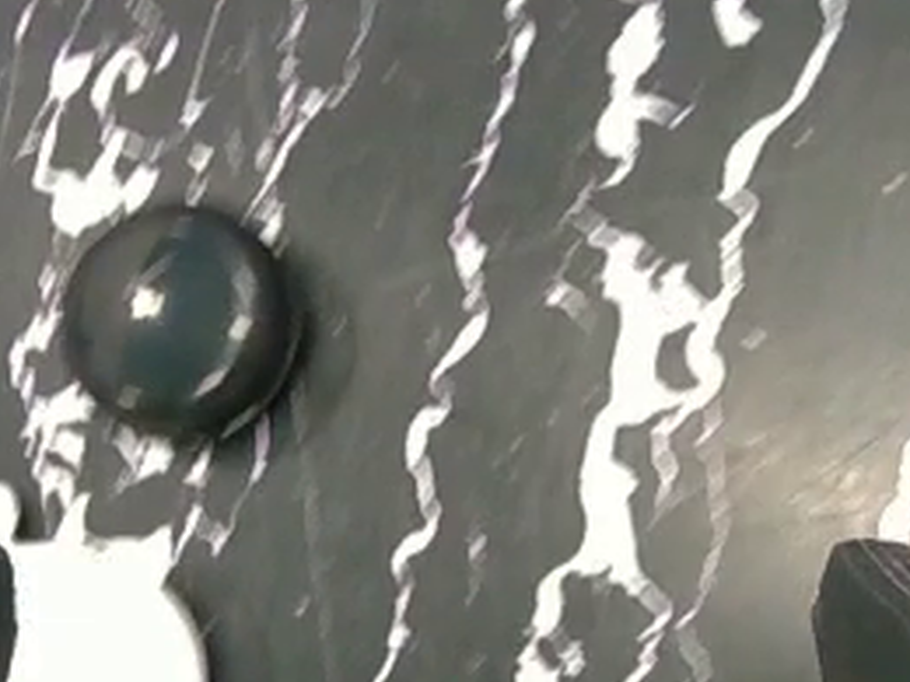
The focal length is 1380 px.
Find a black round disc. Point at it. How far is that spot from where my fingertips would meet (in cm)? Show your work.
Where the fingertips would meet: at (414, 563), depth ≈ 14.9 cm
Black round disc: at (180, 316), depth ≈ 26.6 cm
Forward = object depth − fingertip depth = 26.6 − 14.9 = 11.7 cm
Right of the fingertips ≈ -5.1 cm
Down from the fingertips ≈ -3.4 cm
Total distance = √(forward² + right² + down²) = √(11.7² + (-5.1)² + (-3.4)²) = 13.2 cm
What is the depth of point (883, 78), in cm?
25.3
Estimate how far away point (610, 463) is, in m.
0.256
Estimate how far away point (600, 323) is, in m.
0.261
